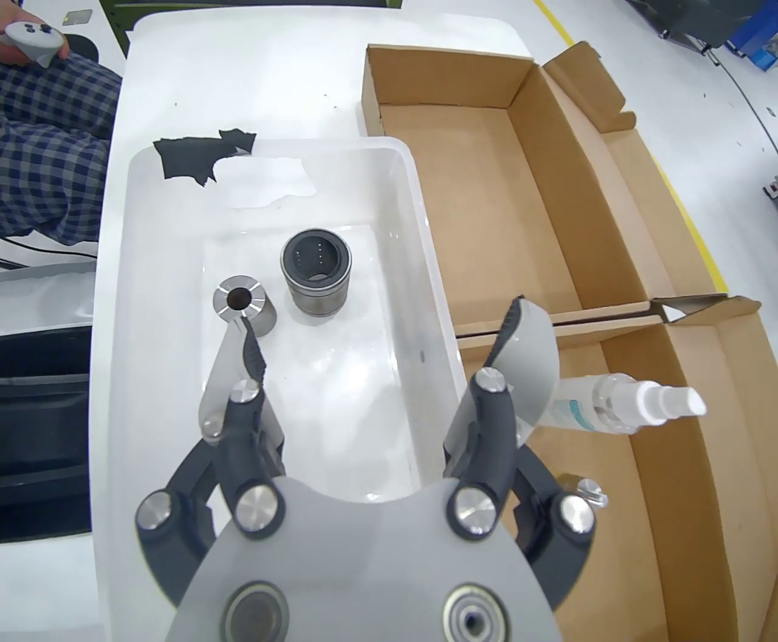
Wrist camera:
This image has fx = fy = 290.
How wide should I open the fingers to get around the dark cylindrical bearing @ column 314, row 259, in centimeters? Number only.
4.7

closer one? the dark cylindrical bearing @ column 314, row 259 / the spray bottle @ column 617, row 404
spray bottle

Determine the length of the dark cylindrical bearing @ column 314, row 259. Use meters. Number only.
0.073

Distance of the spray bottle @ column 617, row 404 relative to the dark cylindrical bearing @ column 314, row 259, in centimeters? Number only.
23.2

